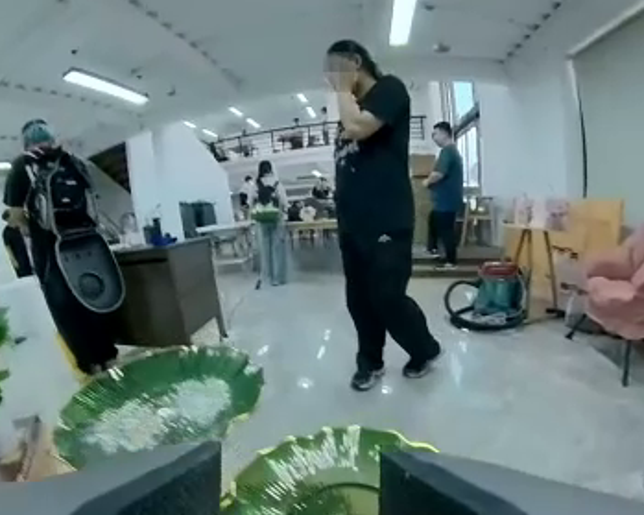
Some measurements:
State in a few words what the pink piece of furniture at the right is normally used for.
Sitting on.
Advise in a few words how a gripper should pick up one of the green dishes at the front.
Grip the rim gently, keeping it level.
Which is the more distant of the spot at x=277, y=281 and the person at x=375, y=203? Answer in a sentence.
In terms of distance to the camera, between the spot at x=277, y=281 and the person at x=375, y=203 the larger belongs to the spot at x=277, y=281.
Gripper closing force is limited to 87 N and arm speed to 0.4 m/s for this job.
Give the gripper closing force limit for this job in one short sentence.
The gripper closing force is limited to 87 N.
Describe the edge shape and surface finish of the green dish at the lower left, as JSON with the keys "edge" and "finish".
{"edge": "scalloped", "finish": "shiny"}
